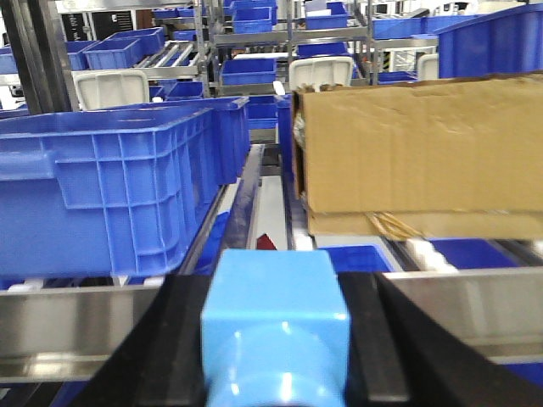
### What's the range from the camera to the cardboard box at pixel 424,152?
51.1 cm

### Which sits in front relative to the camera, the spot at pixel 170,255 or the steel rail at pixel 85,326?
The steel rail at pixel 85,326

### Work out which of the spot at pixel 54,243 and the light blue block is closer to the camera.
The light blue block

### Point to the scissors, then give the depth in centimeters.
Not found

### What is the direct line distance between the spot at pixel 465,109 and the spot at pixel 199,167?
39.2 cm

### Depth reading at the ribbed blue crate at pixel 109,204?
45.5 cm

